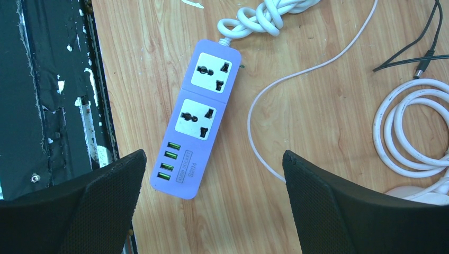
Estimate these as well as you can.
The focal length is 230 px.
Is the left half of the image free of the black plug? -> Yes.
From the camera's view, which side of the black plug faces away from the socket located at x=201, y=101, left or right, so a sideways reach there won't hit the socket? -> Right.
